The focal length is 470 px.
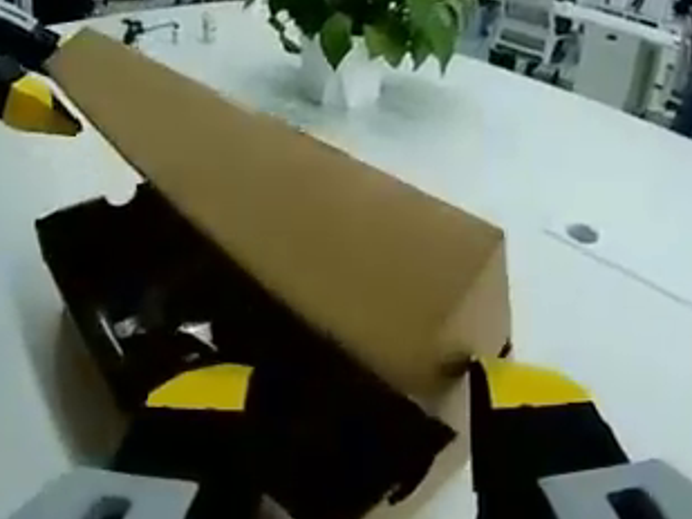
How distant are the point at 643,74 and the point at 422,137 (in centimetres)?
293.8

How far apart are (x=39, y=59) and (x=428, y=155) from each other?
0.505 meters

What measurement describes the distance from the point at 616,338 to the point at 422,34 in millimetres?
512

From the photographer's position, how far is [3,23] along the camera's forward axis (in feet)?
0.746

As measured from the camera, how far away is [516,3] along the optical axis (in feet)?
9.455

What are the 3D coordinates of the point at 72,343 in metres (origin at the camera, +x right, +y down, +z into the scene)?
(-0.212, 0.076, 0.324)

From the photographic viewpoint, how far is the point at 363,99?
759 mm

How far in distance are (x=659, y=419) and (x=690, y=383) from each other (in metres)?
0.059

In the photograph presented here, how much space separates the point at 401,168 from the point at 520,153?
20.6 cm

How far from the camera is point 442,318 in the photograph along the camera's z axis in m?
0.111

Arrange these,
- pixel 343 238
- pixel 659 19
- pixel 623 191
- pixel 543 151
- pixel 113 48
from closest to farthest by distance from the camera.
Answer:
pixel 343 238 < pixel 113 48 < pixel 623 191 < pixel 543 151 < pixel 659 19

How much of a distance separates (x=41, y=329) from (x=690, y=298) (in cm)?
61.1

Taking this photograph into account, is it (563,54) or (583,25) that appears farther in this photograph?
(563,54)

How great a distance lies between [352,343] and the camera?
11.1 centimetres

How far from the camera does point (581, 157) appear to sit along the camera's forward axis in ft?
2.176

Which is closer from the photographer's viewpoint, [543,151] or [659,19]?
[543,151]

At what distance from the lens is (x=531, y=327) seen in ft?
1.246

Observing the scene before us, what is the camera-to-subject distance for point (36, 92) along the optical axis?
203mm

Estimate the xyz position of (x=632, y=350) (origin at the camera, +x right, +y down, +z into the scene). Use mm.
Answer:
(245, 92, 354)

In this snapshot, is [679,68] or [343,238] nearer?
[343,238]

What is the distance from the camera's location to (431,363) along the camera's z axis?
109 millimetres

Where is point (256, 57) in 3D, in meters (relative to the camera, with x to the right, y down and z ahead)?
(-0.206, -0.446, 0.972)

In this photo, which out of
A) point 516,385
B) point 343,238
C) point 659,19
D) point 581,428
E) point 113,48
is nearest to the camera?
point 581,428
